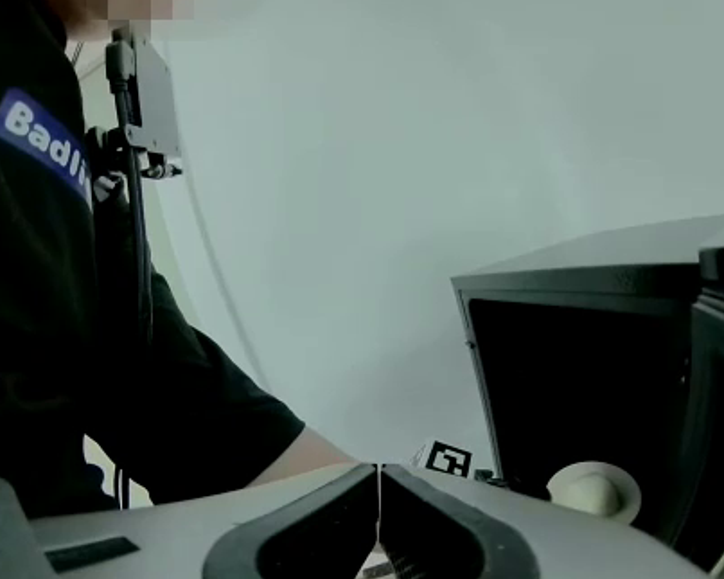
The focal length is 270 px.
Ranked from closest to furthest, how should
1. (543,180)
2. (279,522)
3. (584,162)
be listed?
(279,522) → (584,162) → (543,180)

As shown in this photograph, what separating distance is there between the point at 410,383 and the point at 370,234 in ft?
1.40

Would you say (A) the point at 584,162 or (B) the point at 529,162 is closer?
(A) the point at 584,162

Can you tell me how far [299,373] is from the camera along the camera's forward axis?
0.71 m

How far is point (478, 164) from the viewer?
75.3 cm

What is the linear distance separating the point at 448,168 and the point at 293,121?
0.46 meters

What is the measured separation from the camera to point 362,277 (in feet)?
2.37

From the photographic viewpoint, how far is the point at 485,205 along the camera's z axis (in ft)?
2.46

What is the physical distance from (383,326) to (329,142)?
0.53 m

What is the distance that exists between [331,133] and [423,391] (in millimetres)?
773

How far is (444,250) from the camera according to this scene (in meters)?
0.74

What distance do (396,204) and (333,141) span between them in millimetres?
252

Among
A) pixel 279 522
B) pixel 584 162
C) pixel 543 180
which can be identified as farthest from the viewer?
pixel 543 180

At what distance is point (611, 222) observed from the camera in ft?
1.72

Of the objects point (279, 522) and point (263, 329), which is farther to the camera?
point (263, 329)

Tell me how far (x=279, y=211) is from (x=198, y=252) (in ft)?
0.83

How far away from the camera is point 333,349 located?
71.3 centimetres

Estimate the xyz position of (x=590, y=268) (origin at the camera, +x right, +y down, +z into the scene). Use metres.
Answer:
(0.158, -0.020, 0.156)

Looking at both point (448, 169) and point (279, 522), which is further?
point (448, 169)

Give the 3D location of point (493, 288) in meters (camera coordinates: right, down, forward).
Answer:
(0.155, -0.004, 0.303)

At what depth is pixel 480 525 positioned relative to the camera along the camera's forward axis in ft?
0.16

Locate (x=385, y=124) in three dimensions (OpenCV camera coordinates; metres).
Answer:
(0.062, -0.478, 0.746)

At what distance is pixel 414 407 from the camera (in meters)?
0.72
